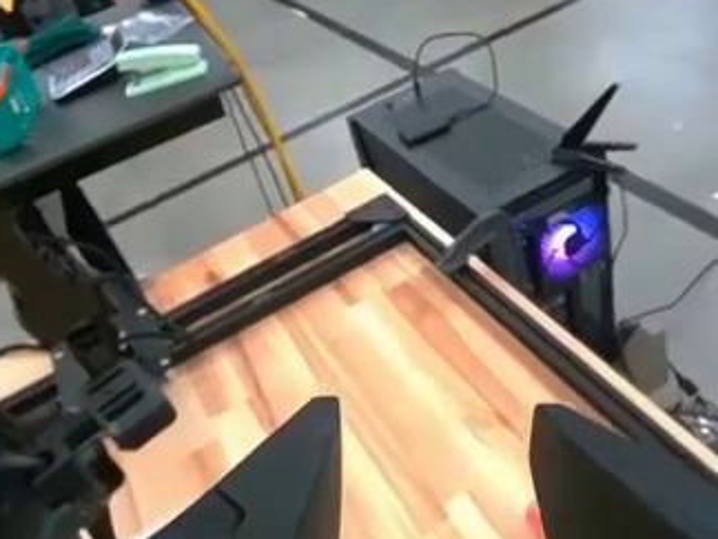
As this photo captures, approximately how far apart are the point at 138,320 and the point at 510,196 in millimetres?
644

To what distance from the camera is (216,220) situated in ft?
8.99

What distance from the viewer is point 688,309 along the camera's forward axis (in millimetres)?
1794

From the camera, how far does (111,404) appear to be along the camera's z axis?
1.191ft

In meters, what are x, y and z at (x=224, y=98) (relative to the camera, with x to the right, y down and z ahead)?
(-0.196, -0.248, 1.063)

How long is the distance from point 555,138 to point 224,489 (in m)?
1.28

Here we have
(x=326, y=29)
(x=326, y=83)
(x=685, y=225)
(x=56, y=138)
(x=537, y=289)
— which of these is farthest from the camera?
(x=326, y=29)

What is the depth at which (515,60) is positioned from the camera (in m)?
3.14

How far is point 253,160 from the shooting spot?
9.953 ft

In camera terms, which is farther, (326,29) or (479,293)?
(326,29)

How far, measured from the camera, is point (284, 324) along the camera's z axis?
0.81 metres

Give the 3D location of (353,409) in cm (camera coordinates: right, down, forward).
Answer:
(-0.5, 13.4, 68.3)

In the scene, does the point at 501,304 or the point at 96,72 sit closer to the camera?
the point at 501,304

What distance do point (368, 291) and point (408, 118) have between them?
73.1 centimetres

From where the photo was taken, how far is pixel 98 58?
115.1cm

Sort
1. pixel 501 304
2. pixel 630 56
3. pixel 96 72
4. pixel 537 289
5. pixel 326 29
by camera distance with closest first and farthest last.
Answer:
pixel 501 304, pixel 96 72, pixel 537 289, pixel 630 56, pixel 326 29

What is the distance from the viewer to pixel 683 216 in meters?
2.07

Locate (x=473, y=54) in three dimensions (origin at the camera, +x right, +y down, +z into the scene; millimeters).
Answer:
(521, -977, 3326)

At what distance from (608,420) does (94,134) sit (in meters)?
0.77

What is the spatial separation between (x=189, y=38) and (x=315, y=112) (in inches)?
87.68

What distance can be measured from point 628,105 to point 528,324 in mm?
2186

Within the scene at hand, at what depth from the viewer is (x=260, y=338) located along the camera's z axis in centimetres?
79.6
